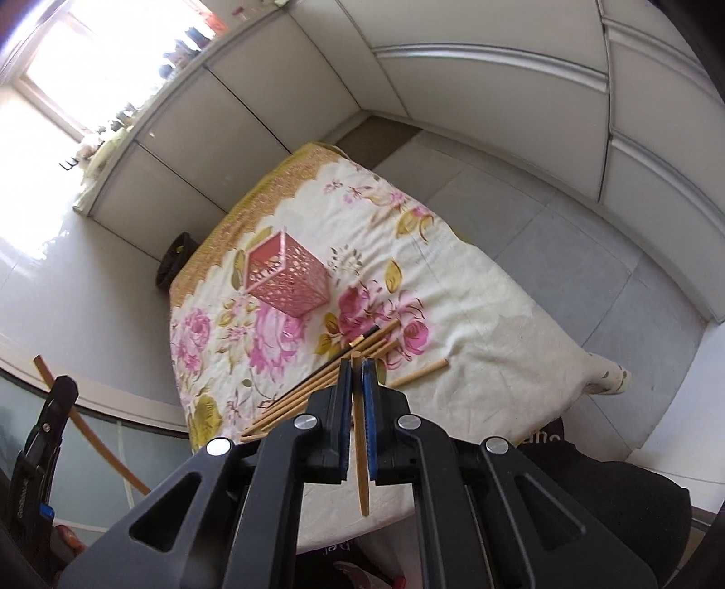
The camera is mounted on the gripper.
Is pixel column 267, row 248 further away from the camera than pixel column 470, row 374?
Answer: yep
So how far away from us is pixel column 263, row 173 in this picture, in centimeters? Number only.
Answer: 113.2
Where along the depth axis is pixel column 338, row 308, counting from the camera, in centimeters? Number only.
Answer: 38.4
Would pixel column 412, row 127 be more than 68 cm from the camera in this shot?
Answer: yep
For pixel column 500, row 156 and pixel column 350, row 285, how much farther from the camera is the first, in centimeters? Number only.
Answer: 30.1
